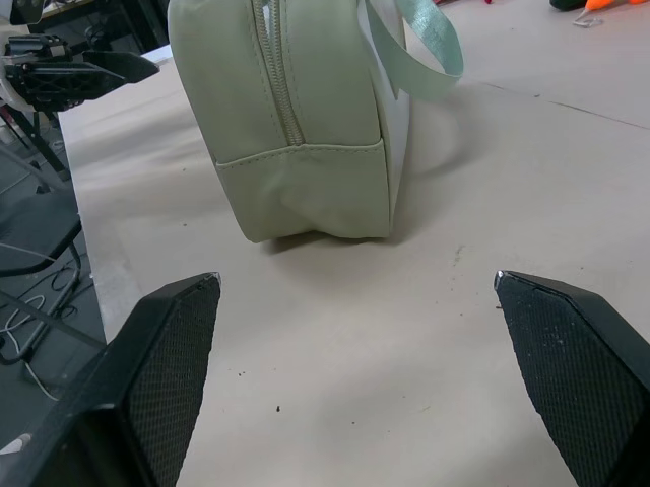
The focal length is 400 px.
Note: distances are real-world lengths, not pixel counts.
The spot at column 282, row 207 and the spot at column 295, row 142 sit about 1.7 inches from each other.
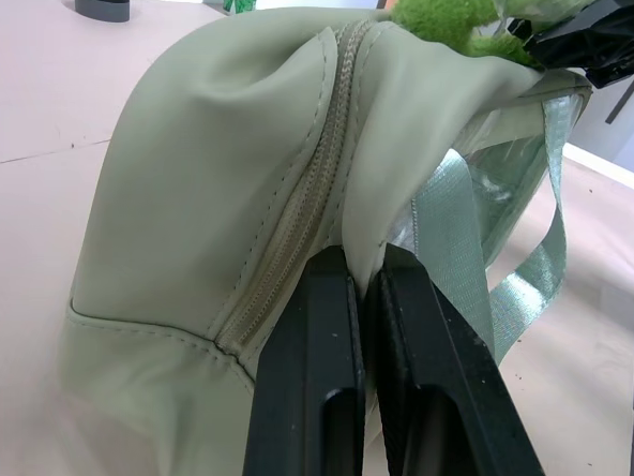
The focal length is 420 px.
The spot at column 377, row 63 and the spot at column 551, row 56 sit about 3.2 inches from each other.
